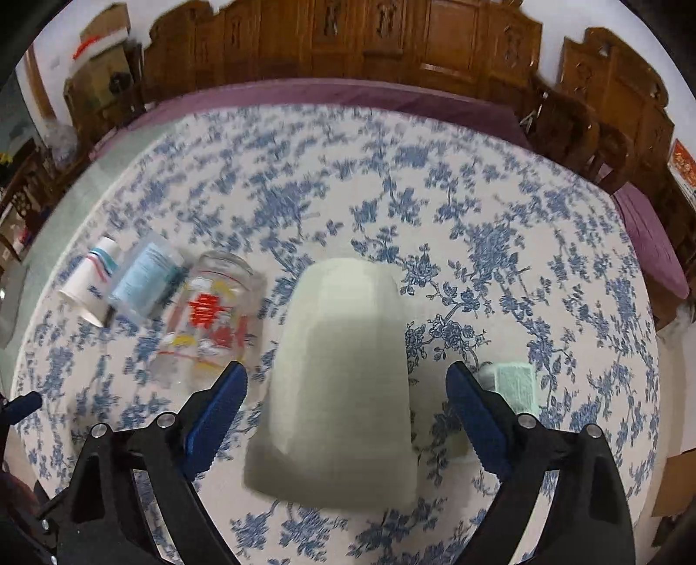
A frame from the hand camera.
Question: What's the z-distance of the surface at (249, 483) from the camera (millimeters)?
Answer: 149

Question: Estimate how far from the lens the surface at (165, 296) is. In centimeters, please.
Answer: 22.7

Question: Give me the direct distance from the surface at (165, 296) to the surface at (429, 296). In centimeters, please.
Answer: 25.4

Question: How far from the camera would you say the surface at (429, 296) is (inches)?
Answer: 8.7

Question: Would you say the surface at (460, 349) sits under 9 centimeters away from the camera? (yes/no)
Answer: no

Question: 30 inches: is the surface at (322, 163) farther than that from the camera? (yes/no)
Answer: no

